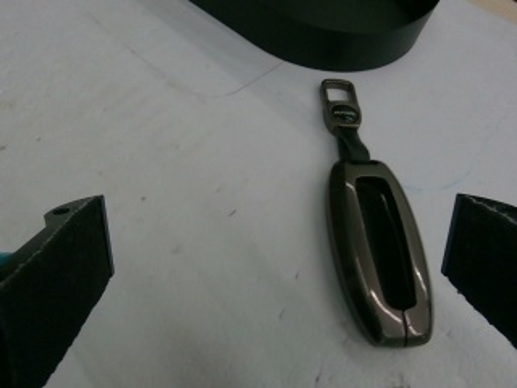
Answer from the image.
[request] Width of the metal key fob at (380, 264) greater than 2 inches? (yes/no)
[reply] no
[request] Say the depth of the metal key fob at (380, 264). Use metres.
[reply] 0.147
